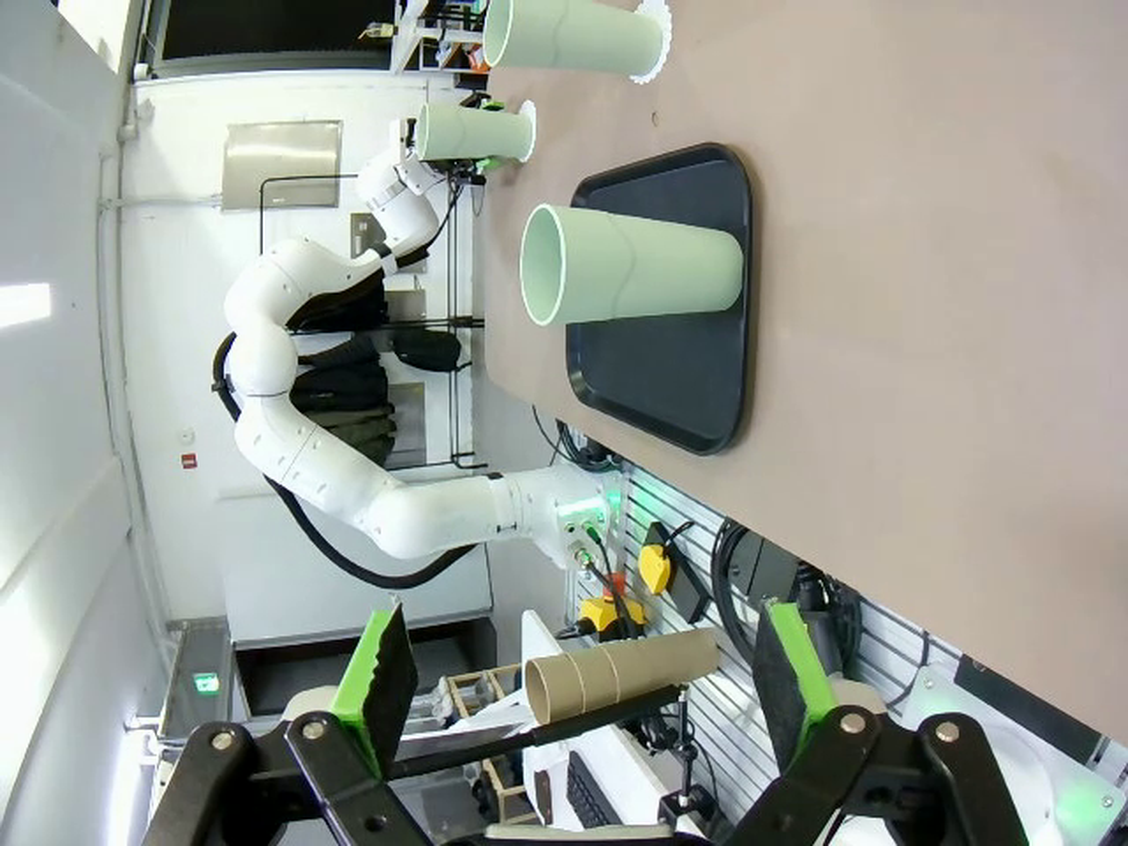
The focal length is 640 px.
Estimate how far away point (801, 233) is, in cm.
41.1
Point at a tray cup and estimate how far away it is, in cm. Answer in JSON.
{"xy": [593, 265], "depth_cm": 41.2}
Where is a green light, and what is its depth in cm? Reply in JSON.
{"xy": [205, 682], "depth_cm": 400.5}
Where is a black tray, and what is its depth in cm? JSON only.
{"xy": [667, 378], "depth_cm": 59.4}
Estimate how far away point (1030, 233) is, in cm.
25.1
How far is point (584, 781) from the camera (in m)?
1.09
